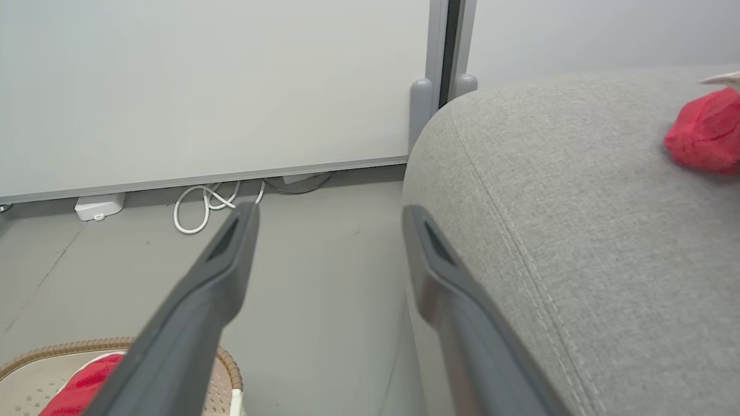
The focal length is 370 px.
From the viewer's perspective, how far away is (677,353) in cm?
16.0

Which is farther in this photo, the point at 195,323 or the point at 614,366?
the point at 614,366

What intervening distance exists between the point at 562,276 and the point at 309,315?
446 millimetres

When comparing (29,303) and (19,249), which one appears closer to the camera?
(29,303)

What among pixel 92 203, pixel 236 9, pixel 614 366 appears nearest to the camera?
pixel 614 366

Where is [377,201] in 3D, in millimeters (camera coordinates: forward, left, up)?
(781, -13, 14)

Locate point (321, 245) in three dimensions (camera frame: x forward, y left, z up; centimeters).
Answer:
(68.8, 9.3, -7.1)

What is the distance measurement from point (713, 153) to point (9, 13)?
2.771 ft

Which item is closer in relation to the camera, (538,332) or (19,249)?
(538,332)

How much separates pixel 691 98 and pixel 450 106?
195 millimetres

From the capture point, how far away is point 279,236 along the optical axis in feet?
2.32

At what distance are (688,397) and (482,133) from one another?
0.22m

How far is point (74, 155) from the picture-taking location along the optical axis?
659mm

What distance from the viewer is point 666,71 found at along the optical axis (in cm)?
37.2

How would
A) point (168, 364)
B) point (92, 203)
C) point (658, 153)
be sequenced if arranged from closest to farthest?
point (168, 364), point (658, 153), point (92, 203)

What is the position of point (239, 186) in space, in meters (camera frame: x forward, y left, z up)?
(0.819, 0.301, 0.049)

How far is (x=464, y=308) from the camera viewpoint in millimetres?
76

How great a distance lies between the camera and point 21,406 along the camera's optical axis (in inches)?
14.26

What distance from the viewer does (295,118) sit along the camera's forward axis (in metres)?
0.67

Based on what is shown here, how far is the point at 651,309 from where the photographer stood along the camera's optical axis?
0.17 metres

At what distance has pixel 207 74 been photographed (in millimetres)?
595

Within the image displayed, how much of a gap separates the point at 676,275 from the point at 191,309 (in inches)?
8.40

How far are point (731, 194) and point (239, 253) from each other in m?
0.26
